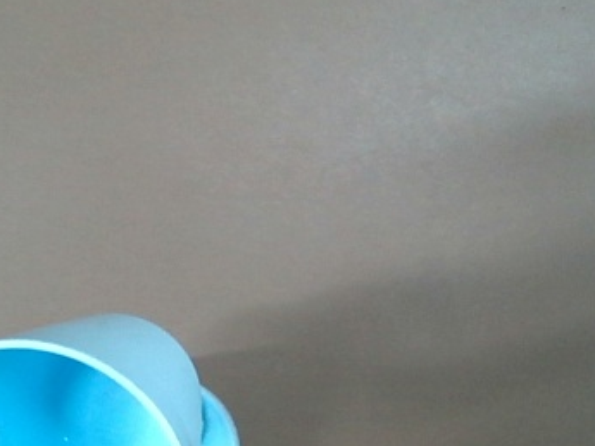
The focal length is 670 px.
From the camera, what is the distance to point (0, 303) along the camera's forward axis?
13.66 inches

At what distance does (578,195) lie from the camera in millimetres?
427

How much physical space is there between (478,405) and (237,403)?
146 mm

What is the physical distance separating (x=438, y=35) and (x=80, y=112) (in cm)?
21.4

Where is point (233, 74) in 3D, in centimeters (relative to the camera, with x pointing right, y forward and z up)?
(-3.7, 38.2, 8.3)

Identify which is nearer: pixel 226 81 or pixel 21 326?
pixel 21 326

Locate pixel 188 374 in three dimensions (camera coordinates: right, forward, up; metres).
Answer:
(-0.035, 0.212, -0.049)

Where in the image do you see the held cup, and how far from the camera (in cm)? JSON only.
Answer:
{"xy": [11, 445], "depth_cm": 18.7}

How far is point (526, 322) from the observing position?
416 millimetres

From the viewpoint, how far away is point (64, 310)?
0.35 metres

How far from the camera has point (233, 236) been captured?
0.38 metres

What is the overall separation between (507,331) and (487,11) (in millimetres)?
192

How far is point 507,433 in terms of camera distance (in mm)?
410

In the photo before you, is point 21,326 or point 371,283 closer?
point 21,326

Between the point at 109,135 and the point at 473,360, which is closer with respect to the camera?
the point at 109,135

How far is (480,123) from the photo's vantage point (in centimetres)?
41.4

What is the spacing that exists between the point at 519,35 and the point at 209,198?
0.698 feet

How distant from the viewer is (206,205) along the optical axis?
1.230 feet
